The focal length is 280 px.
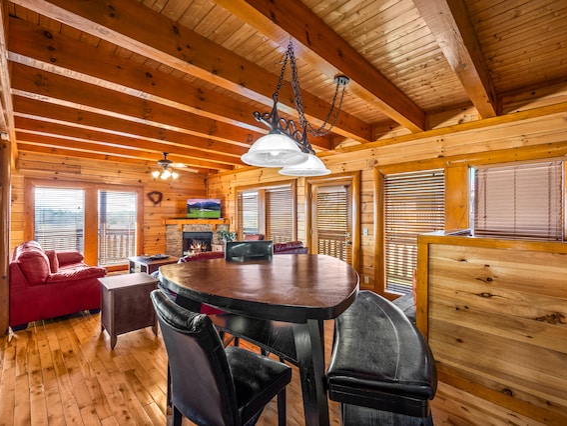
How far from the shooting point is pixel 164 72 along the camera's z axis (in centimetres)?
264

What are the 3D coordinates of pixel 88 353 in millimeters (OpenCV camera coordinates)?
(-1861, 1338, 2634)

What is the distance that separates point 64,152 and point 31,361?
13.7ft

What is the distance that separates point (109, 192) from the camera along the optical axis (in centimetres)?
608

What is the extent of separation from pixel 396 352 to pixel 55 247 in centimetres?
662

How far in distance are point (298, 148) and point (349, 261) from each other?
117 inches

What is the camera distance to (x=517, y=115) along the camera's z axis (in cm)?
294

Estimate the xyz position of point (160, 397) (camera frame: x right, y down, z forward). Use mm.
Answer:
(-901, 1345, 2024)

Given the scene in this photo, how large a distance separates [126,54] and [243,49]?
1.00 metres

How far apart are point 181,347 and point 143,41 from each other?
180cm

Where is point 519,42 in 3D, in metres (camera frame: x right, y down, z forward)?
(1.80, -1.30, 2.15)

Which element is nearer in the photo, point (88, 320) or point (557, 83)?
point (557, 83)

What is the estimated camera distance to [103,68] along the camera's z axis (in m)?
2.25

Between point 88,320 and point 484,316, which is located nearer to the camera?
point 484,316

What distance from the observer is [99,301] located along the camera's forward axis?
11.9ft

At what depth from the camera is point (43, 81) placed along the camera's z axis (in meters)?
2.53

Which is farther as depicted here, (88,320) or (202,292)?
(88,320)

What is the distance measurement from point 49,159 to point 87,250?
192cm

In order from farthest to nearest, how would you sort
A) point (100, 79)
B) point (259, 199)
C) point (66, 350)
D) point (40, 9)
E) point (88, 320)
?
1. point (259, 199)
2. point (88, 320)
3. point (66, 350)
4. point (100, 79)
5. point (40, 9)

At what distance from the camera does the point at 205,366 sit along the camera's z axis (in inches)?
39.4

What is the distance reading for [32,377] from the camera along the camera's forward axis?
2248mm

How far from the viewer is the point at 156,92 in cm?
256

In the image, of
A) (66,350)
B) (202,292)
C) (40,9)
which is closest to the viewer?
(202,292)
